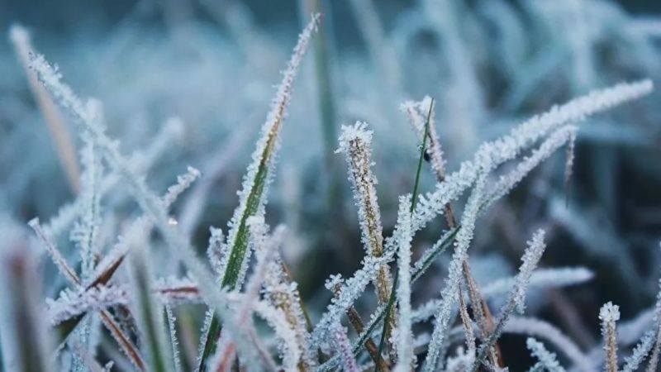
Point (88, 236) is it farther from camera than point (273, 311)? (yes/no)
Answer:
yes
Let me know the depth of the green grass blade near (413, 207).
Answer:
18.3 centimetres
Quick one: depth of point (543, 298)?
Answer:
26.5 centimetres
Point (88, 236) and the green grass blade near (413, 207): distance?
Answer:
5.4 centimetres
